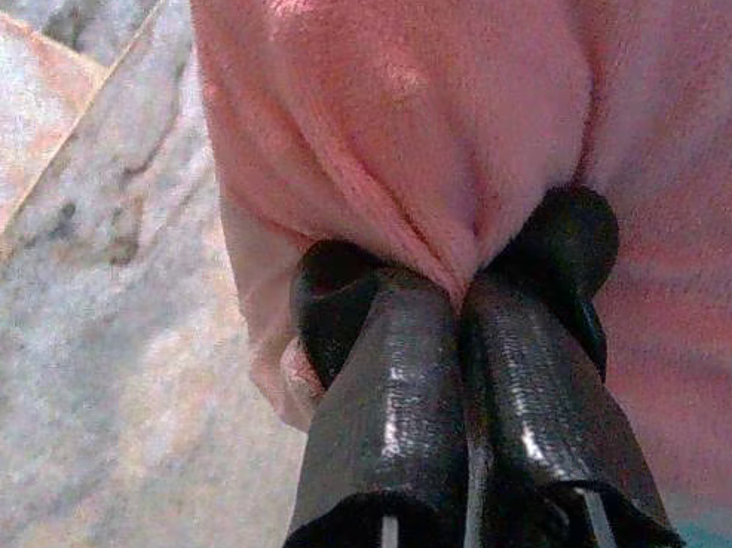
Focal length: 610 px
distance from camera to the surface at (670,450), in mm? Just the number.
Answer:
99
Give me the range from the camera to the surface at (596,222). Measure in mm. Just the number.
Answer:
85
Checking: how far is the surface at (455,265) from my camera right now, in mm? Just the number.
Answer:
84
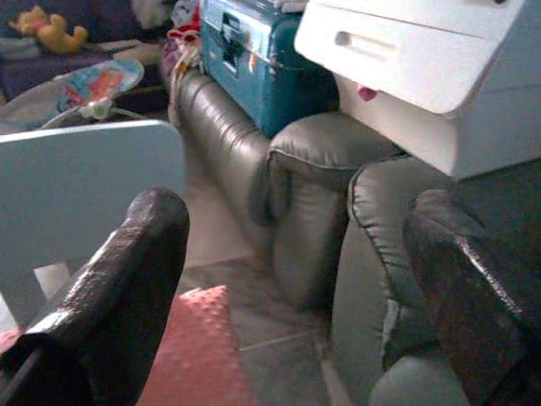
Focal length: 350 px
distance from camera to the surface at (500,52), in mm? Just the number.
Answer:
339
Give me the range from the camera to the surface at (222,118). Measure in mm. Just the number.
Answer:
991
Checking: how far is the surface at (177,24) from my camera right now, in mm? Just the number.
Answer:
1399
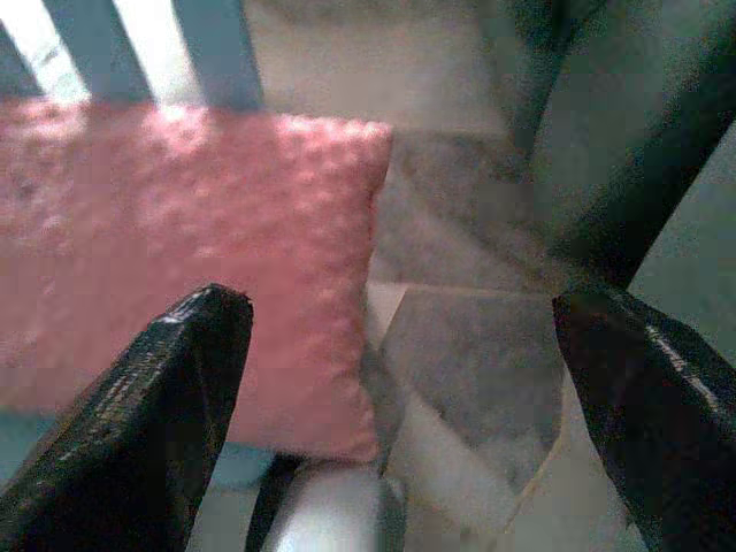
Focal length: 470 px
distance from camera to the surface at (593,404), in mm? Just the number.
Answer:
89
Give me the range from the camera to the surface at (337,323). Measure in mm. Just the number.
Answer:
276
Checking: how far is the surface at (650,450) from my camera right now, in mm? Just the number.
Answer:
72
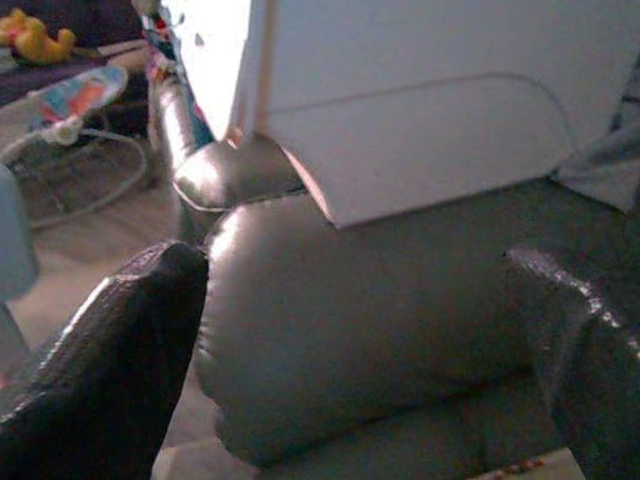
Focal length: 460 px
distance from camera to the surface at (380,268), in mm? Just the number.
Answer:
445
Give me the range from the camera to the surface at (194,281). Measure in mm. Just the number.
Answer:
92
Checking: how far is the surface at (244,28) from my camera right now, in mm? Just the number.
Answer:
306
